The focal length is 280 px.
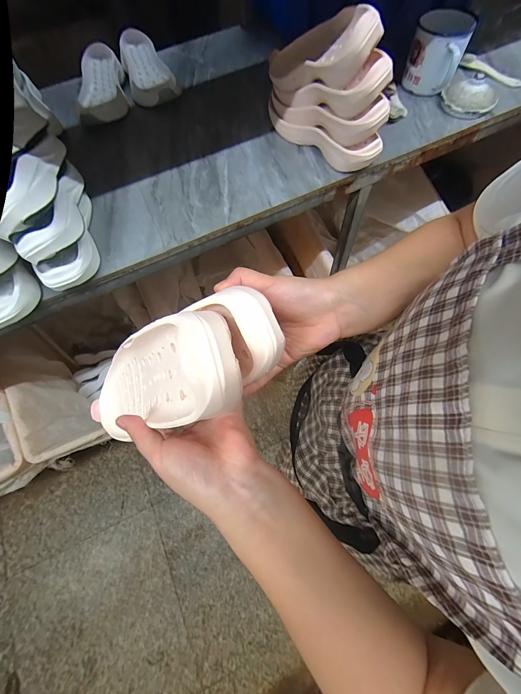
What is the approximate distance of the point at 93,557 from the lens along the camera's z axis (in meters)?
1.144

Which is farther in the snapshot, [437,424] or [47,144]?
[47,144]

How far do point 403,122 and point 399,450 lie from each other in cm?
67.8

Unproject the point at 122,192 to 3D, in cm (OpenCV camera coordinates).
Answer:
(-26.9, -30.1, 55.0)

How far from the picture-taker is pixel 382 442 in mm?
203

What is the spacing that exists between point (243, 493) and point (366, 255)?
1286 mm

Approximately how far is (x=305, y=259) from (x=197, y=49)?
0.660 metres

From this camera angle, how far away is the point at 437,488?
0.152m

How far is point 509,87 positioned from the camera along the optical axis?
587mm

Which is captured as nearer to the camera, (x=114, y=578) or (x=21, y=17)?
(x=114, y=578)

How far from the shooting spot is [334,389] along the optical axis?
379mm

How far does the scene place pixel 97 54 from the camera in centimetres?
67.7

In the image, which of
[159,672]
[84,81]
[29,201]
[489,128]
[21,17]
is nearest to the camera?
[29,201]

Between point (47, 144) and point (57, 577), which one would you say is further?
point (57, 577)

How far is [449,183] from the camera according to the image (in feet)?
3.873

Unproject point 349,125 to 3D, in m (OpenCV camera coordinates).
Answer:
(0.146, -0.363, 0.462)

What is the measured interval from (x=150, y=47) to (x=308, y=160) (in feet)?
1.754

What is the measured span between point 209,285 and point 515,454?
1.124m

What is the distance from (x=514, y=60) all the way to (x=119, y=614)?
203.4 cm

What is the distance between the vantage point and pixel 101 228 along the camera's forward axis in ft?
1.722

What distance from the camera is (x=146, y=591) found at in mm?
1091

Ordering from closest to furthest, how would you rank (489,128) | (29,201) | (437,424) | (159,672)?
1. (437,424)
2. (29,201)
3. (489,128)
4. (159,672)

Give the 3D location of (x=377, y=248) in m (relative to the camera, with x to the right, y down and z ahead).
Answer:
(0.516, -0.436, 1.247)
